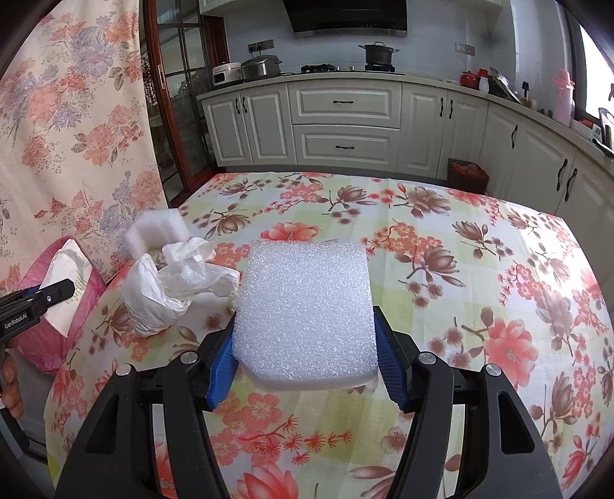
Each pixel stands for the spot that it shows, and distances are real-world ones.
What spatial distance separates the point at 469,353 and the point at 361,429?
4.60 inches

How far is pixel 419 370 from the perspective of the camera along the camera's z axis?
67 mm

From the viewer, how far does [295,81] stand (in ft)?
4.112

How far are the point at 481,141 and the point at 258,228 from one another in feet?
5.220

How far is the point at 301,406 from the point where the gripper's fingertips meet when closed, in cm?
8.6

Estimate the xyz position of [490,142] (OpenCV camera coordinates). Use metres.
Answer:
(1.107, -0.677, 0.998)

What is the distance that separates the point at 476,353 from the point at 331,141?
5.204 feet

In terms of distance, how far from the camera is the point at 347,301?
3.86 inches

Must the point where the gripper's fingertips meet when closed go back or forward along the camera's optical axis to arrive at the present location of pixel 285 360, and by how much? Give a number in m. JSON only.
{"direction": "back", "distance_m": 0.045}

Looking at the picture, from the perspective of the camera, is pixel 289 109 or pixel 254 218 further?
pixel 289 109

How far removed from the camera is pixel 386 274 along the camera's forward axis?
242 mm

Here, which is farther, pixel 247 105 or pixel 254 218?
pixel 247 105

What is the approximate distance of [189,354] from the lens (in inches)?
2.84

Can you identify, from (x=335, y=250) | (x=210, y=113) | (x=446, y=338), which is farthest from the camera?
(x=210, y=113)

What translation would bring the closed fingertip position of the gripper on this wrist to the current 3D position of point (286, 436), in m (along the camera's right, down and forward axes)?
(-0.018, 0.100, 0.009)

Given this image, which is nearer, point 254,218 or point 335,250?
point 335,250

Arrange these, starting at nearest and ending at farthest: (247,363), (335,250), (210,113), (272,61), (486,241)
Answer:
(247,363) → (335,250) → (486,241) → (272,61) → (210,113)

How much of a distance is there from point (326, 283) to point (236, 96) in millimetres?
1835

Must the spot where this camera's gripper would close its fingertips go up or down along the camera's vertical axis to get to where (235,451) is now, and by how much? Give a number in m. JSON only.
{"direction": "down", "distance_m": 0.116}

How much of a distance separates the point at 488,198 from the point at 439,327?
0.309 metres

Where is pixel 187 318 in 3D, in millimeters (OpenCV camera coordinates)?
(-130, 70, 224)

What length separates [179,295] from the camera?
19.9 centimetres

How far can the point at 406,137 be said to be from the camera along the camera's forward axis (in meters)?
1.308

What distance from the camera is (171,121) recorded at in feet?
4.627

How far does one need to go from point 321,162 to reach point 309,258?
1656 mm

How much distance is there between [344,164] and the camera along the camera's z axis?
1.587 metres

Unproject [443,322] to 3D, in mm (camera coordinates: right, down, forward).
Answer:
(128, 65, 192)
